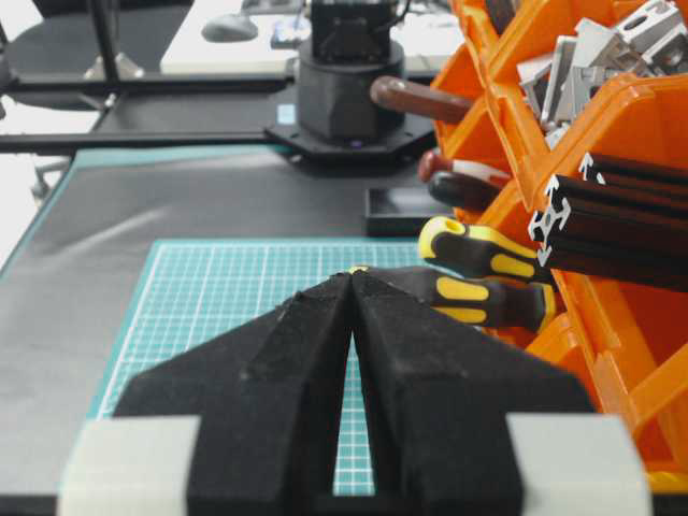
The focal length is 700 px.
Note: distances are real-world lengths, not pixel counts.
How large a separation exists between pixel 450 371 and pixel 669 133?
0.17 meters

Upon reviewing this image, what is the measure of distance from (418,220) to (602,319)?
45.2cm

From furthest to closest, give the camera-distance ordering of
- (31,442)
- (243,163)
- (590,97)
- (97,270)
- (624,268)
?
(243,163) > (97,270) > (31,442) > (590,97) > (624,268)

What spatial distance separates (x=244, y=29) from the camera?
3.465ft

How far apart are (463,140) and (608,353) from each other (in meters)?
0.28

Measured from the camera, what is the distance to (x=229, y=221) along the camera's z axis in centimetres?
66.9

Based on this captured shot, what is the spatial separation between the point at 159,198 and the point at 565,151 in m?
0.53

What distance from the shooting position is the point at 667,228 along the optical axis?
187 millimetres

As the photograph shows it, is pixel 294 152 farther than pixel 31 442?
Yes

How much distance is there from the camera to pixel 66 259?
0.62 metres

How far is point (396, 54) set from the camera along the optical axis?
69.4 centimetres

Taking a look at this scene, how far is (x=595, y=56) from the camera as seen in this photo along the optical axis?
258 mm

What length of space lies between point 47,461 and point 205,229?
10.51 inches

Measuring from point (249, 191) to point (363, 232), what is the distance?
0.13m

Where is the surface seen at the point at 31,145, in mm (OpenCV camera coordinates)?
(-345, -143, 783)

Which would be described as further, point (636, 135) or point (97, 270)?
point (97, 270)

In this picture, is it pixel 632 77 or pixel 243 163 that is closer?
pixel 632 77

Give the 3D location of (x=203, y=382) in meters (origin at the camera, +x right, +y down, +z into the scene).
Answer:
(-0.015, 0.012, 0.078)

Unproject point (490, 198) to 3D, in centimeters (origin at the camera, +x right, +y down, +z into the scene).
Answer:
(8.7, -4.2, 40.0)

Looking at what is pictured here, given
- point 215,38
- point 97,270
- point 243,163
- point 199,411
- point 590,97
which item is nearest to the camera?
point 199,411

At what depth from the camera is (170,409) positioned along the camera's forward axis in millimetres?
73

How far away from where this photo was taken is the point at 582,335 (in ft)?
0.66

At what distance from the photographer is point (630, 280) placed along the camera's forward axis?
0.20 metres
